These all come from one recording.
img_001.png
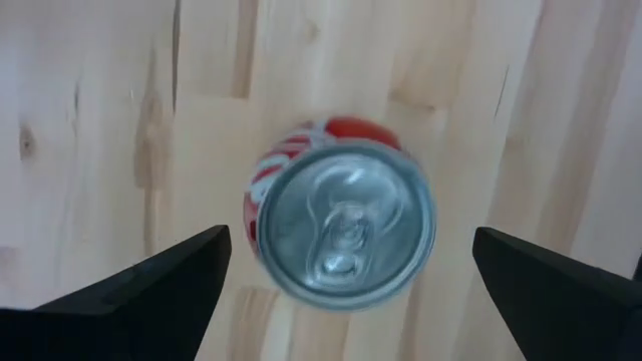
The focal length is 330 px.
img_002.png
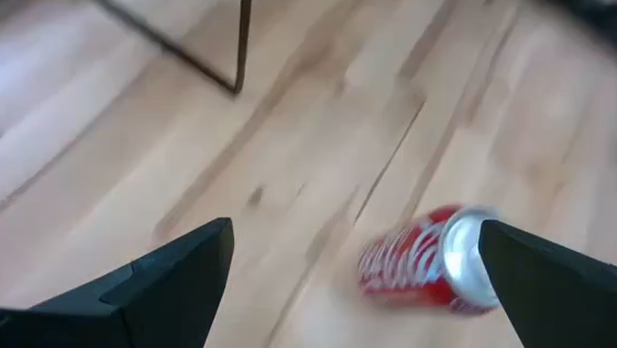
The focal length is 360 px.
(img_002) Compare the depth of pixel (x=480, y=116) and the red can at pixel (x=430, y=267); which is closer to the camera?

The nearer one is the red can at pixel (x=430, y=267).

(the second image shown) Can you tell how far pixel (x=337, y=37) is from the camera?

It's roughly 38.7 cm from the lens.

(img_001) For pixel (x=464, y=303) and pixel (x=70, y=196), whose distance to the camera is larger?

I think pixel (x=464, y=303).

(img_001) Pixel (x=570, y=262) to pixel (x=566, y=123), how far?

~19.3 cm

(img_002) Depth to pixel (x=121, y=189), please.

Depth: 29.8 cm.

